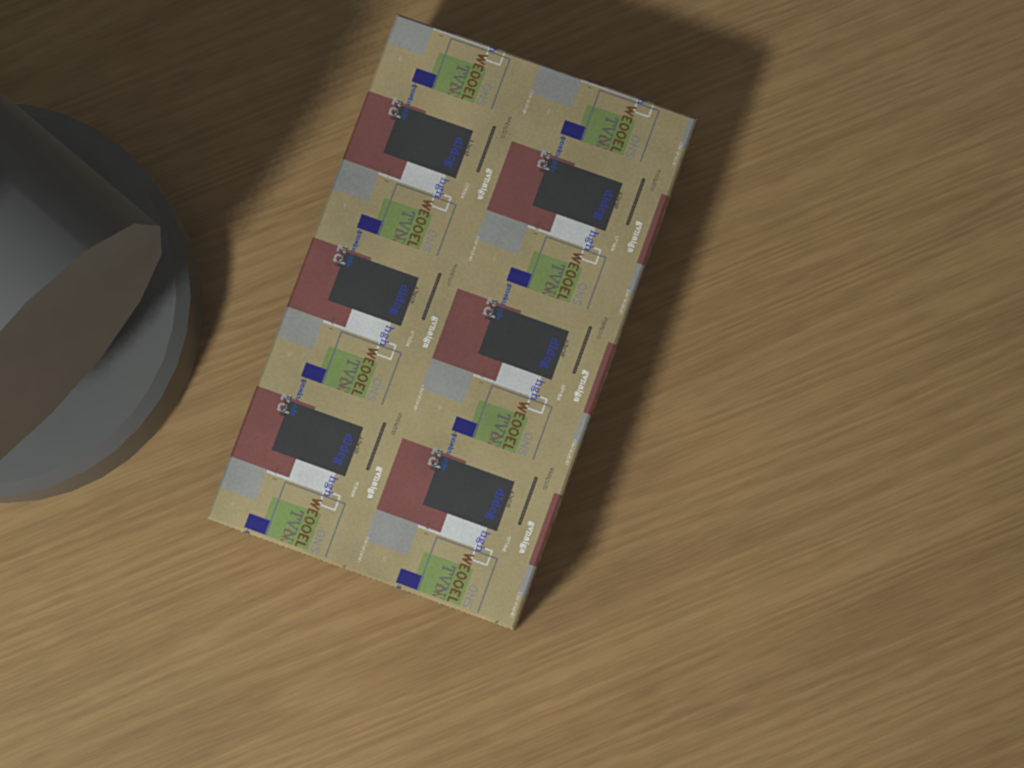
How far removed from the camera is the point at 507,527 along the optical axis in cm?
65.5

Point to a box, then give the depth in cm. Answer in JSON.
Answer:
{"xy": [454, 321], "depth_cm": 66.3}

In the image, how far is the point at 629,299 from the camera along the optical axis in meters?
0.663

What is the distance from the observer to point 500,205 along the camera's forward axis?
66.7cm

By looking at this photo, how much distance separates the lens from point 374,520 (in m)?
0.655

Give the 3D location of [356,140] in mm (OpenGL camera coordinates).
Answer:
(-49, 77, -670)

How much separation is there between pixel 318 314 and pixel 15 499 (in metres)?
0.125

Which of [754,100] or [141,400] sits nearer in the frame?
[141,400]

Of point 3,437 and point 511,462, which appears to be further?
point 511,462

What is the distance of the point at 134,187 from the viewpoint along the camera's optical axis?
2.269ft

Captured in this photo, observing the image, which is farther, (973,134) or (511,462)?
(973,134)

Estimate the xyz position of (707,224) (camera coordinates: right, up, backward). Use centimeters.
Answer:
(6.7, 5.5, -72.4)

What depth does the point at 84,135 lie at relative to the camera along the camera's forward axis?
2.276 ft

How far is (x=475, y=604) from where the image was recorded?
2.139 feet

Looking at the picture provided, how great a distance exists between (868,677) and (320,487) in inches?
7.73

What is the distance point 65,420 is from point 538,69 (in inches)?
7.48

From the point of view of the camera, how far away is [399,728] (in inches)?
27.72

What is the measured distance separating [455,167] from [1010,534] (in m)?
0.224
